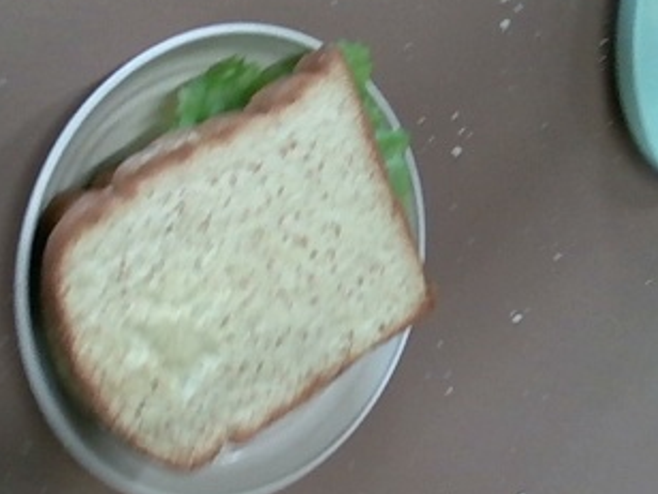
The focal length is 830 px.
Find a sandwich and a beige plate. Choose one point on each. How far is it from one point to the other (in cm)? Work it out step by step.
Sandwich: at (240, 259), depth ≈ 28.9 cm
Beige plate: at (122, 110), depth ≈ 30.5 cm
Difference across the image ≈ 7.1 cm
Depth difference = 30.5 − 28.9 = 1.6 cm
Straight-line distance = √(difference across the image² + depth difference²) = √(7.1² + 1.6²) = 7.3 cm
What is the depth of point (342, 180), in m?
0.31
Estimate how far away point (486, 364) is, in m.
0.49
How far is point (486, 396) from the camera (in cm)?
49.3
